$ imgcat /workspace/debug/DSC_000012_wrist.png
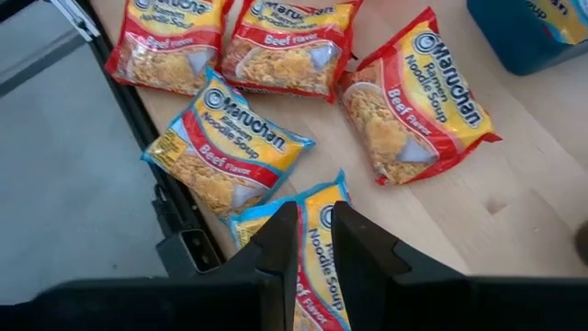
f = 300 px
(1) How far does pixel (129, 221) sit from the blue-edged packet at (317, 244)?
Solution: 123.7 cm
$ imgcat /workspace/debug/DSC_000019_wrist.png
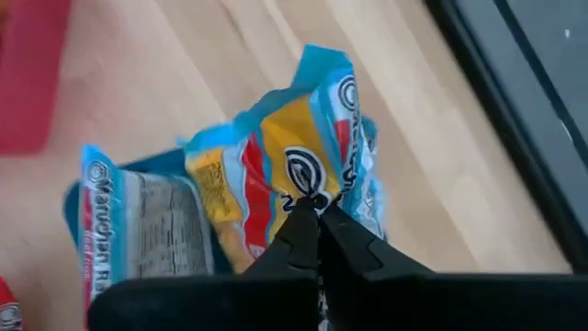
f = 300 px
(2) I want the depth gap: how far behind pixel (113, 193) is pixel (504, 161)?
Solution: 18.4 cm
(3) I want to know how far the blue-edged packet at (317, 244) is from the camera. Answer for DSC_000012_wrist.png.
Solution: 25.5 cm
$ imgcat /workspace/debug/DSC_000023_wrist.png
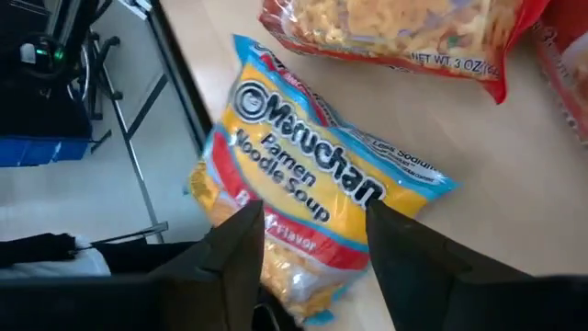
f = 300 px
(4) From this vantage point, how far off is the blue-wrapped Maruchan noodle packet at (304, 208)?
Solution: 15.1 cm
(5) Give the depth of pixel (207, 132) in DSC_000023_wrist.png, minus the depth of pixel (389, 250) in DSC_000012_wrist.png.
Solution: 18.5 cm
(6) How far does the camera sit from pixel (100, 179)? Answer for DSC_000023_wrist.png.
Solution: 221.1 cm
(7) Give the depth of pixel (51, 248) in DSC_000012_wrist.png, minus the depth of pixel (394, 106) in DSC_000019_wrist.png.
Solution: 97.4 cm
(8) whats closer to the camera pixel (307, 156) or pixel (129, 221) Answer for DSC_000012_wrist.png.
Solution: Pixel (307, 156)
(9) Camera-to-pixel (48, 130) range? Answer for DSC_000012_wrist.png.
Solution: 140.3 cm
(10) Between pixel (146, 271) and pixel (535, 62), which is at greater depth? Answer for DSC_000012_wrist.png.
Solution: Pixel (146, 271)
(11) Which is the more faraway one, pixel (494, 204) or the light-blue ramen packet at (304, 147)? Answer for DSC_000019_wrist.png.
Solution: Pixel (494, 204)
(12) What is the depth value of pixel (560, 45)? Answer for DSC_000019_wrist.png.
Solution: 35.2 cm
